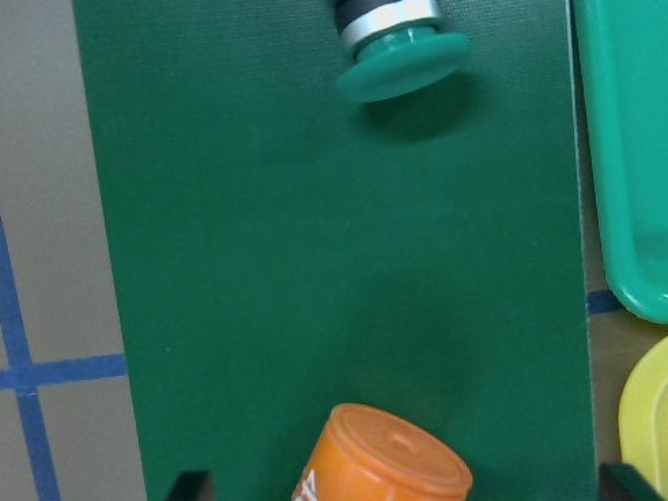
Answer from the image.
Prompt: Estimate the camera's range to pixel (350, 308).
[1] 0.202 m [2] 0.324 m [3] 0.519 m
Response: [1]

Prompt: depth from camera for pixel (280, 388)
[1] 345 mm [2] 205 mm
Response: [2]

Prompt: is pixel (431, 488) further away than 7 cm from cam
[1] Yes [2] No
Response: [1]

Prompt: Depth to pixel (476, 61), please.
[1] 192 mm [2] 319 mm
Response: [1]

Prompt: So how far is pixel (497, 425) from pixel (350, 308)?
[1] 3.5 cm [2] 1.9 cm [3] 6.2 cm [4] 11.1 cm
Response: [3]

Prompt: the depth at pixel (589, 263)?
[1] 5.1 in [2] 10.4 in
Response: [2]

